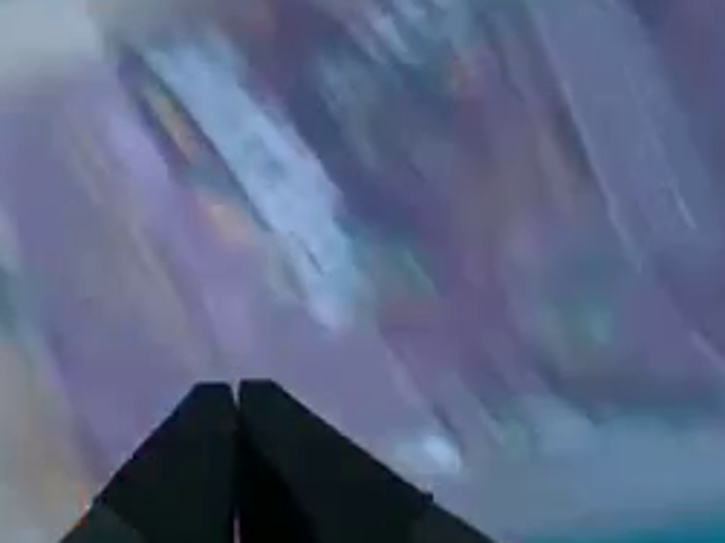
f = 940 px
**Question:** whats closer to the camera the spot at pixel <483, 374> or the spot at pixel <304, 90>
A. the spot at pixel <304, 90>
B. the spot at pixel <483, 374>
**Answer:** B. the spot at pixel <483, 374>

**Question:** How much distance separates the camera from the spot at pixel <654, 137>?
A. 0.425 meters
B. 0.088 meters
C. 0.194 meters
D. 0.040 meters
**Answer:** C. 0.194 meters

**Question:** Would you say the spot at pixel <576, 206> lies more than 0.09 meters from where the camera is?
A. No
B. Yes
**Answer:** B. Yes

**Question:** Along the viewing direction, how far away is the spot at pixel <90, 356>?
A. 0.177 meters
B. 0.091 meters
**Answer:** A. 0.177 meters

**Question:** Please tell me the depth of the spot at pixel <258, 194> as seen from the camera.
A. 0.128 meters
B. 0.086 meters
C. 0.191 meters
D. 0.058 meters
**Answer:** C. 0.191 meters

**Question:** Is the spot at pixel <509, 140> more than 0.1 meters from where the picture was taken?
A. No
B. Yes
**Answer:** B. Yes

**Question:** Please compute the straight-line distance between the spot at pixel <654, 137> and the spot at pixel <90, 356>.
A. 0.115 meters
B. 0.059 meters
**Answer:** A. 0.115 meters

